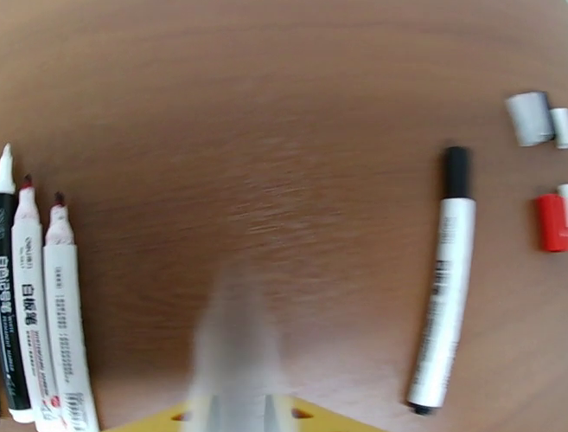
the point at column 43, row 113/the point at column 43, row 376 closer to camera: The point at column 43, row 376
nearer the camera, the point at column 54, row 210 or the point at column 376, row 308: The point at column 54, row 210
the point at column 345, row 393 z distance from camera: 160mm
